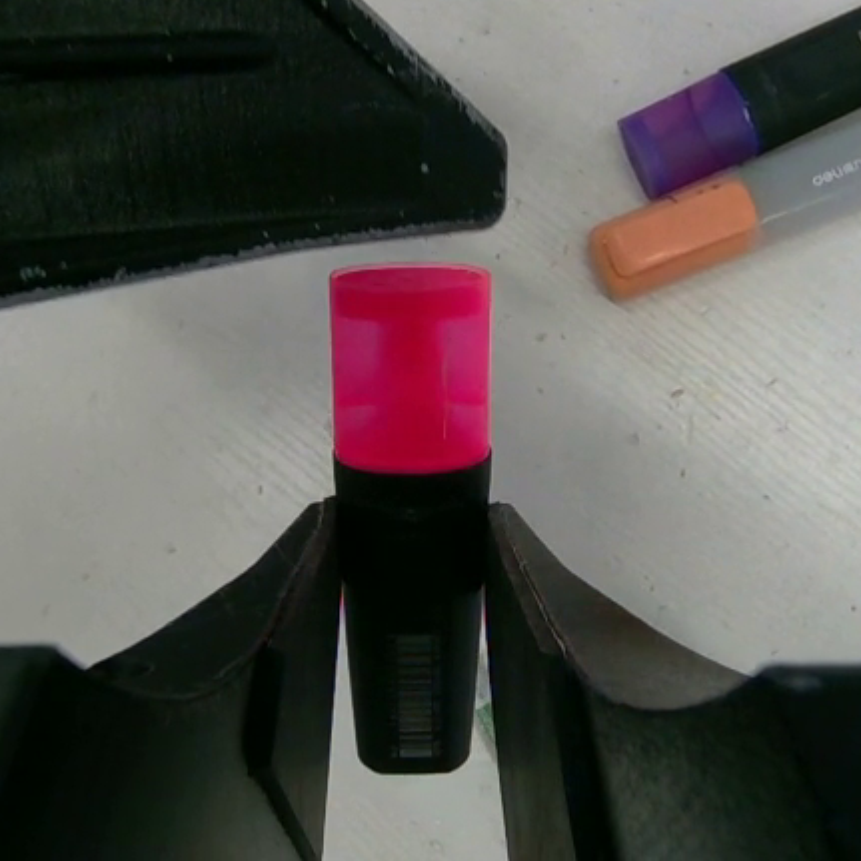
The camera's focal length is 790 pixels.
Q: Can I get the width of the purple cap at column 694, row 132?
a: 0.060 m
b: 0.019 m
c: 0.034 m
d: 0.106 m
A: c
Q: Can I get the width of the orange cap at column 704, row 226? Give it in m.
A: 0.022 m.
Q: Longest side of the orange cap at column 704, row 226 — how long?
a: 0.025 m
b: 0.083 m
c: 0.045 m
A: c
